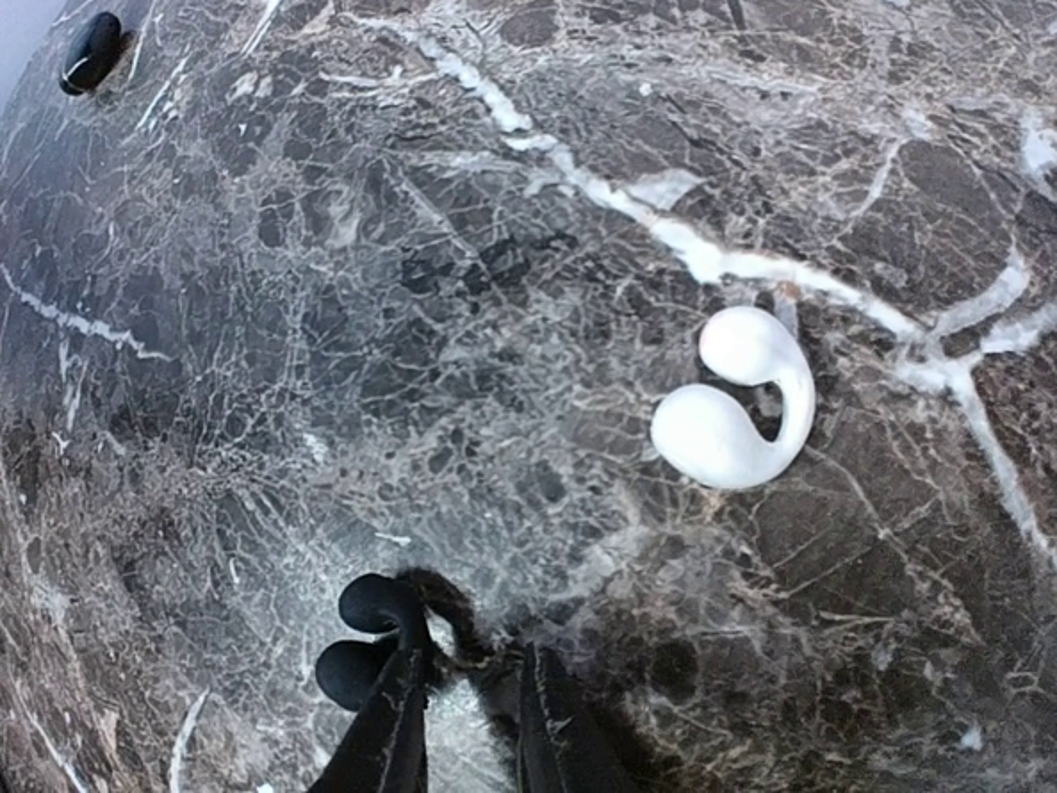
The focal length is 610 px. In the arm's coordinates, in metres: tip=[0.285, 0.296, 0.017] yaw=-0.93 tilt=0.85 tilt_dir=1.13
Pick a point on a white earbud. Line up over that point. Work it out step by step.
White earbud: pixel (731, 407)
Spot straight below the gripper: (471, 677)
Gap right in the picture ~ 0.043 m
Gap up in the picture ~ 0.041 m
Picture right, in the arm's axes = (cos(yaw), sin(yaw)) = (cos(-0.93), sin(-0.93)) = (0.598, -0.802)
Picture up, in the arm's axes = (-sin(yaw), cos(yaw)) = (0.802, 0.598)
Move = gap right * picture right + gap up * picture up = 0.043 * (0.598, -0.802) + 0.041 * (0.802, 0.598) = (0.059, -0.010) m
Goal = tip + move = (0.285, 0.296) + (0.059, -0.010) = (0.344, 0.286) m
Length of the move = sqrt(0.059**2 + (-0.010)**2) = 0.060 m
Already lined up (within 0.02 m)? 0.060 >= 0.02, so no
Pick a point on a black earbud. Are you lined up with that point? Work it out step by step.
Black earbud: pixel (353, 674)
Spot straight below the gripper: (471, 677)
Gap right in the picture ~ -0.025 m
Gap up in the picture ~ -0.003 m
Picture right, in the arm's axes = (cos(yaw), sin(yaw)) = (cos(-0.93), sin(-0.93)) = (0.598, -0.802)
Picture up, in the arm's axes = (-sin(yaw), cos(yaw)) = (0.802, 0.598)
Move = gap right * picture right + gap up * picture up = -0.025 * (0.598, -0.802) + (-0.003) * (0.802, 0.598) = (-0.017, 0.018) m
Goal = tip + move = (0.285, 0.296) + (-0.017, 0.018) = (0.268, 0.314) m
Length of the move = sqrt((-0.017)**2 + 0.018**2) = 0.025 m
Lined up (within 0.02 m)? 0.025 >= 0.02, so no
